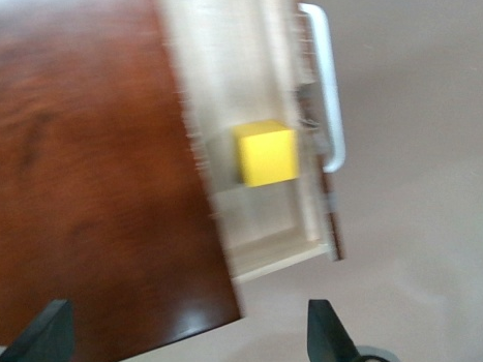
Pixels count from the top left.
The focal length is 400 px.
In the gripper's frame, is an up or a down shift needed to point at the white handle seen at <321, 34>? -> Up
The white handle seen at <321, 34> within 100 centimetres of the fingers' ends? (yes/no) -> Yes
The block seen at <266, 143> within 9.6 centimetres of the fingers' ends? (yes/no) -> No
